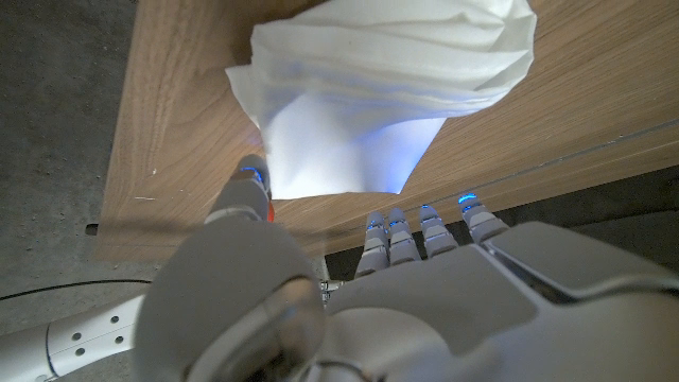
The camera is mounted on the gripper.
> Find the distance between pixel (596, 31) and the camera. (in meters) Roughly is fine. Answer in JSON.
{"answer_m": 0.16}
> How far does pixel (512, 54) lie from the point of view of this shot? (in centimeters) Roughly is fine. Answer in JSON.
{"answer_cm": 11}
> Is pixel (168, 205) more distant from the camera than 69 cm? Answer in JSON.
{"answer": false}
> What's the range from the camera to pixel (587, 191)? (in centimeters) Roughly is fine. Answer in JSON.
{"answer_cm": 56}
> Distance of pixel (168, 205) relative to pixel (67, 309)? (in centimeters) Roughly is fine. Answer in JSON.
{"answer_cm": 53}
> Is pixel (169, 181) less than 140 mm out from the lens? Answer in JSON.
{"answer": false}
